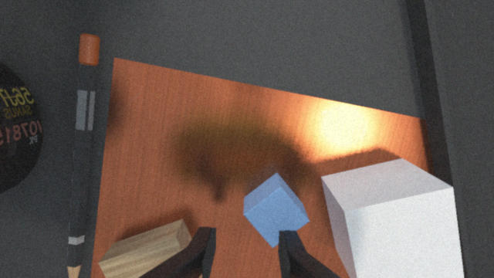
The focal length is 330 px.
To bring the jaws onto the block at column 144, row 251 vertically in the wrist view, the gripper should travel 0.011 meters down.
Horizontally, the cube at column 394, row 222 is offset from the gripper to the right.
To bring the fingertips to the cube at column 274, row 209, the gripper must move 0.012 meters to the right, 0.013 meters up and 0.005 meters forward.
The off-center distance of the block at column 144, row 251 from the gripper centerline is 0.050 meters to the left.
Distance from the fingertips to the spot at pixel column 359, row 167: 0.069 meters.
